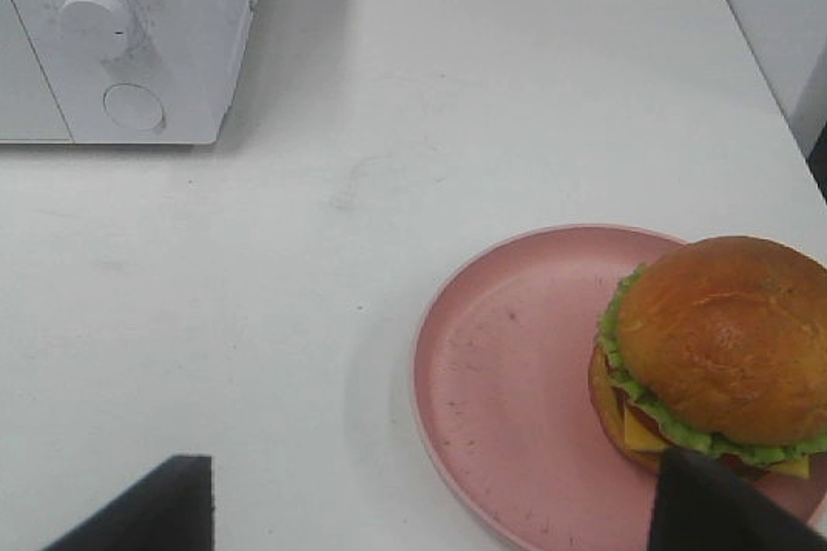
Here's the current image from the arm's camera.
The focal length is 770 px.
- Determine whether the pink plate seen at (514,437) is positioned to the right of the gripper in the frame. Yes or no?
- yes
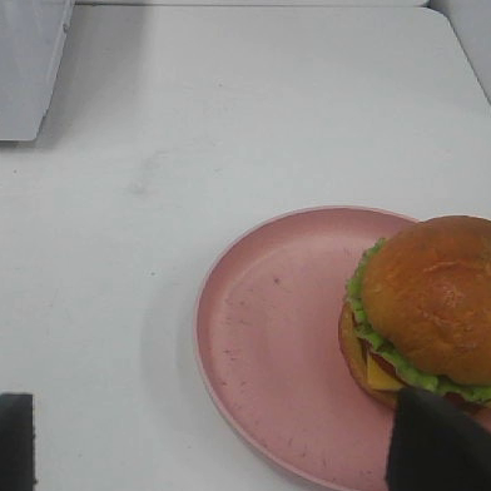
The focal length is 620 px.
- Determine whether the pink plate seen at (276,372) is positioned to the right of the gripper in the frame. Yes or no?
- yes
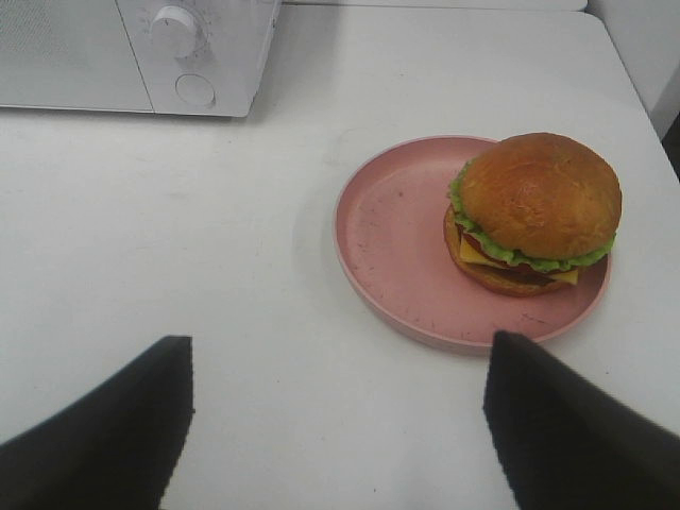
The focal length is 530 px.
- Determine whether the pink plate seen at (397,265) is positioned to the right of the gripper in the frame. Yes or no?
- yes
